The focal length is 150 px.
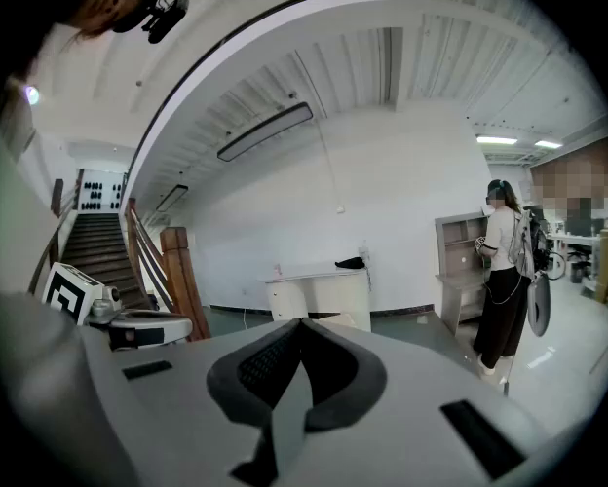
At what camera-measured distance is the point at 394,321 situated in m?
1.311

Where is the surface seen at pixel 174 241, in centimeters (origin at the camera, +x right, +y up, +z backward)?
(-83.0, 1.7, -77.0)

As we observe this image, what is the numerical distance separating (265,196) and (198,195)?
1742 mm

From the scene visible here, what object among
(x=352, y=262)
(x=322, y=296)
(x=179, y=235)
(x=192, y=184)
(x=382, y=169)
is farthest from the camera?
(x=192, y=184)

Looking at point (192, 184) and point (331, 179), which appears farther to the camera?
point (192, 184)

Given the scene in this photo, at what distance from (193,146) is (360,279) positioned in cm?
246.4

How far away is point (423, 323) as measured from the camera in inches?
43.70

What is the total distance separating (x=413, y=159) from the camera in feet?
4.107

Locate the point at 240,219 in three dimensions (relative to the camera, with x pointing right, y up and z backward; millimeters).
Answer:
(-968, 363, -2118)

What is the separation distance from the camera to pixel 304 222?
1.754 meters

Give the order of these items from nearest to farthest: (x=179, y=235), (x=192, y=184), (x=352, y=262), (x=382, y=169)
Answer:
(x=179, y=235) < (x=352, y=262) < (x=382, y=169) < (x=192, y=184)

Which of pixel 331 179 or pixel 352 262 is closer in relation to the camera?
pixel 352 262

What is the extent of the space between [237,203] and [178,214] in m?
2.119

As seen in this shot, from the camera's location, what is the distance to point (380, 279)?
1.479m

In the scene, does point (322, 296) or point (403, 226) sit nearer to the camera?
point (403, 226)

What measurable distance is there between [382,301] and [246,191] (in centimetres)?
233.1

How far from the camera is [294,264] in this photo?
1.831 metres

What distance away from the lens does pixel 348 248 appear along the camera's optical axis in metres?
1.588

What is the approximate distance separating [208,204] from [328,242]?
230.6 centimetres

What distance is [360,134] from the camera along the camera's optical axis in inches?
56.52

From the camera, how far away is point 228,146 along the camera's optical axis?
134.1 centimetres

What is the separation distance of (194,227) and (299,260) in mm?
2398

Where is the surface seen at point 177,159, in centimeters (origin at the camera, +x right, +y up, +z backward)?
(-180.8, 121.4, -155.5)
